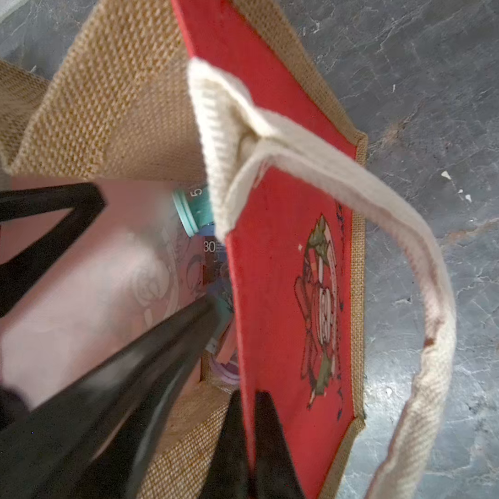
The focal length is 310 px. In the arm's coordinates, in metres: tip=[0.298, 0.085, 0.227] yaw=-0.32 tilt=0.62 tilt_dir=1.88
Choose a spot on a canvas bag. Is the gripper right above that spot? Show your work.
Canvas bag: at (105, 122)
Spot straight below the gripper: (316, 333)
Gap right in the image ~ -0.049 m
Gap up in the image ~ 0.083 m
Image right, in the arm's axes = (cos(yaw), sin(yaw)) = (cos(-0.32), sin(-0.32)) = (0.949, -0.315)
Image up, in the arm's axes = (-sin(yaw), cos(yaw)) = (0.315, 0.949)
Move = gap right * image right + gap up * image up = -0.049 * (0.949, -0.315) + 0.083 * (0.315, 0.949) = (-0.020, 0.094) m
New position = tip + move = (0.298, 0.085) + (-0.020, 0.094) = (0.278, 0.179) m
Length of the move = sqrt((-0.020)**2 + 0.094**2) = 0.096 m
Lined up (within 0.02 m)? 0.096 >= 0.02, so no
